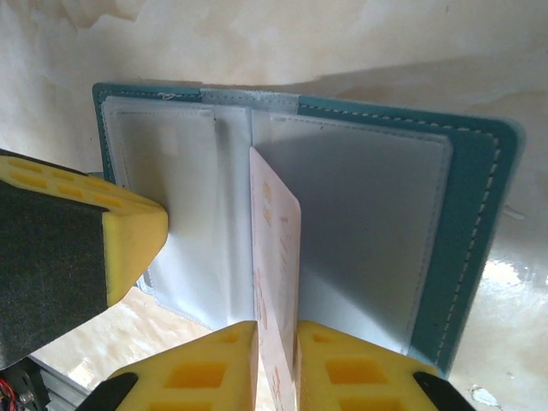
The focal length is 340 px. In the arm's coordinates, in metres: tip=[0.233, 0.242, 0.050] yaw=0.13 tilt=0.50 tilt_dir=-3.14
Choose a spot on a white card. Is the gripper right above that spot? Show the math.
White card: at (276, 241)
Spot straight below the gripper: (321, 274)
Offset right in the picture ≈ -0.006 m
Offset up in the picture ≈ 0.022 m
Picture right, in the arm's axes = (cos(yaw), sin(yaw)) = (cos(0.13), sin(0.13)) = (0.992, 0.130)
Picture up, in the arm's axes = (-sin(yaw), cos(yaw)) = (-0.130, 0.992)
Move = offset right × picture right + offset up × picture up = -0.006 × (0.992, 0.130) + 0.022 × (-0.130, 0.992) = (-0.009, 0.021) m
Target = tip + move = (0.233, 0.242) + (-0.009, 0.021) = (0.224, 0.263) m
Length of the move = √((-0.009)² + 0.021²) = 0.023 m
Lined up (within 0.02 m)? 0.023 ≥ 0.02, so no
